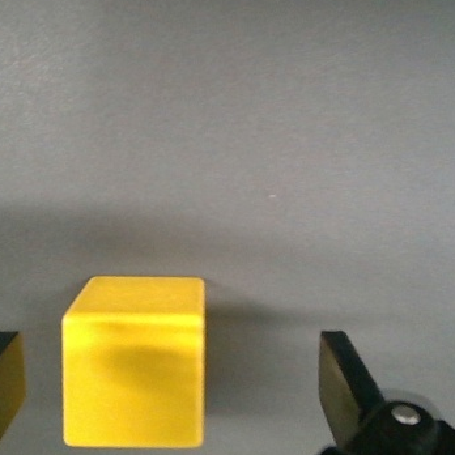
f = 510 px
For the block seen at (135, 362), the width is 5.0 cm.
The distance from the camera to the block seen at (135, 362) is 17.5 cm.
